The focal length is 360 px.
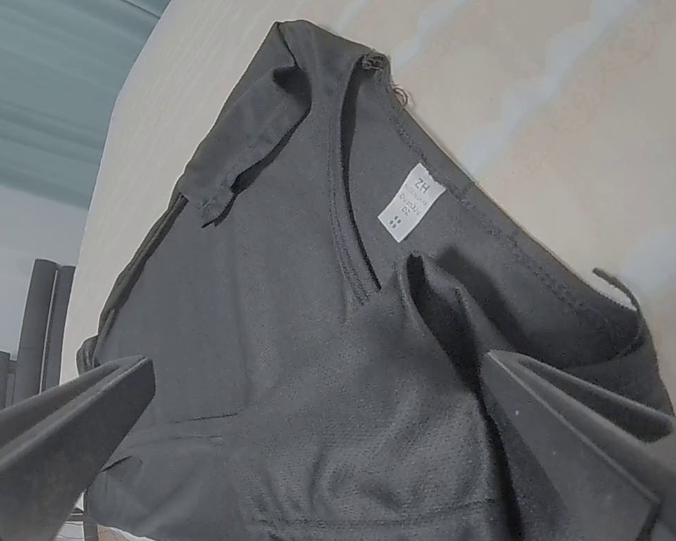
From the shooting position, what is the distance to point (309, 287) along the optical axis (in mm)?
195

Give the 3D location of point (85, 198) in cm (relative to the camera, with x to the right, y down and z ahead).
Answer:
(-181.6, -44.1, 221.8)

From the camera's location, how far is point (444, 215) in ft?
0.478

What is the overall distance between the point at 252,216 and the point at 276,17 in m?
0.207

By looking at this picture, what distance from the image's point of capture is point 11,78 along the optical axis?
1.242 metres

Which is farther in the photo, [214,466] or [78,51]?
[78,51]

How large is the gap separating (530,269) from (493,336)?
2.6cm

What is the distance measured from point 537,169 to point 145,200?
50.0cm

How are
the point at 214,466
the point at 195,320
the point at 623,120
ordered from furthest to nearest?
1. the point at 195,320
2. the point at 214,466
3. the point at 623,120

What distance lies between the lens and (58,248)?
6.753 feet

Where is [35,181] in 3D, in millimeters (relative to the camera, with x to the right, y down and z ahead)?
(-2048, -495, 1918)

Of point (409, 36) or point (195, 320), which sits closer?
point (409, 36)

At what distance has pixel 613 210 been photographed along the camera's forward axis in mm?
102

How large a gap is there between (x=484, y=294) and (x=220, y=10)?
548 mm

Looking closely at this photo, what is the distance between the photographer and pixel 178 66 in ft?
1.747

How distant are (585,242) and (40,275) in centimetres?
261.9

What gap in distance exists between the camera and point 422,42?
16.4cm

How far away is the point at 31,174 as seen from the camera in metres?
1.857

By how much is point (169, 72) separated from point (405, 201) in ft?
2.129

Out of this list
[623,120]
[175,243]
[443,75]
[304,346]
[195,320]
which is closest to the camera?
[623,120]

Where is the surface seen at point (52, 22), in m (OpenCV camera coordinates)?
(-1.305, -1.050, 1.082)

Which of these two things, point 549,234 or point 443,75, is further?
point 443,75

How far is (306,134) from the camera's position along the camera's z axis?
0.217 meters
